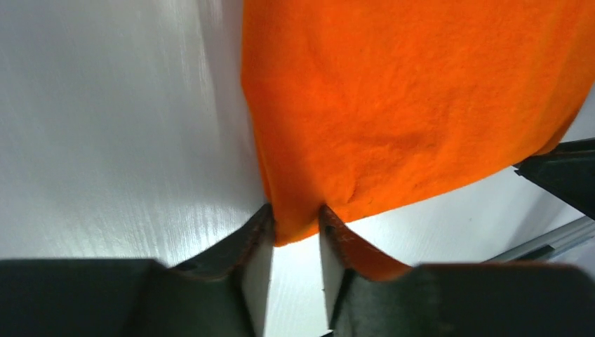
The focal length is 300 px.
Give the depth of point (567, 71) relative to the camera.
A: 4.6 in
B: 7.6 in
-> B
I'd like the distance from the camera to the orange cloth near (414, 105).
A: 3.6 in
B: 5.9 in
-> B
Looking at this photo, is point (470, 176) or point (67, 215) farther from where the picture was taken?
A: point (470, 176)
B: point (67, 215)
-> A
